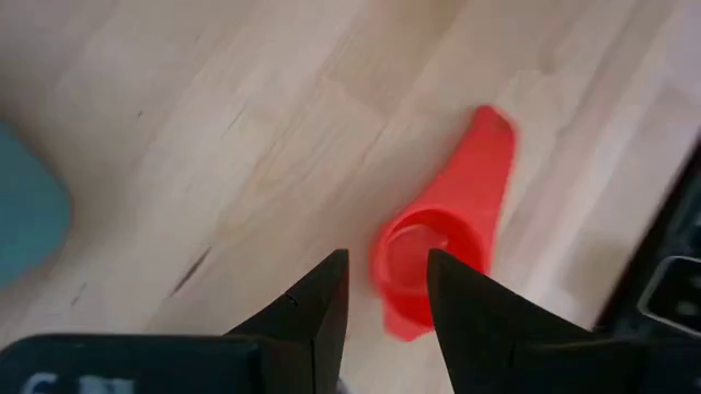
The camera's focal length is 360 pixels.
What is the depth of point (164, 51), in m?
0.178
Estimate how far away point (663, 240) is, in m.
0.236
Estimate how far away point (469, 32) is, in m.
0.211
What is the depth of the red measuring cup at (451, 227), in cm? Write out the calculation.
Physical span ≈ 5.3 cm
Edge pixels: (416, 199), (490, 259)
Span in pixels = √((490 − 416)² + (259 − 199)²) = 95 px
Distance from the camera = focal length × physical span ÷ span in pixels = 360 × 5.3 ÷ 95 = 20.1 cm
